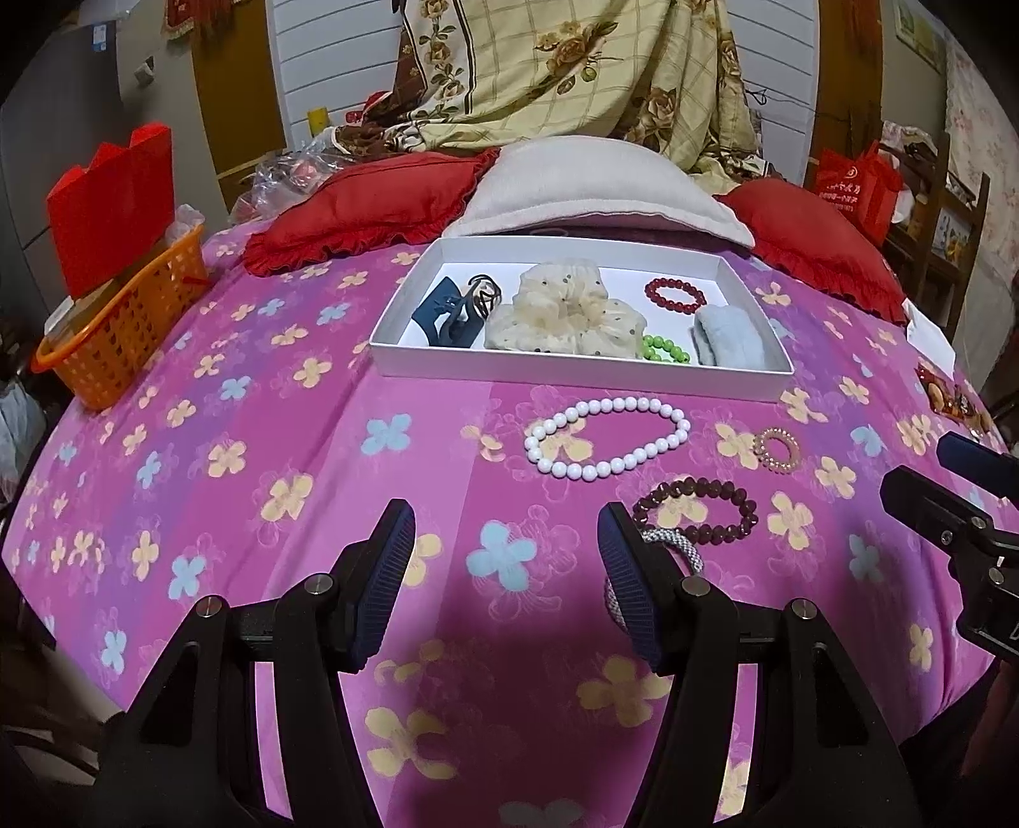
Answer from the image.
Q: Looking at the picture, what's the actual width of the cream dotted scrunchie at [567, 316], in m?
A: 0.113 m.
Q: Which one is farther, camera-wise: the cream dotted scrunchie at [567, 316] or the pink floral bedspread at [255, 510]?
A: The cream dotted scrunchie.
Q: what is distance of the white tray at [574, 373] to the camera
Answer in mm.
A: 278 mm.
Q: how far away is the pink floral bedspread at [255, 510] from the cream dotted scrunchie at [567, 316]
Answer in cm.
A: 27.6 cm.
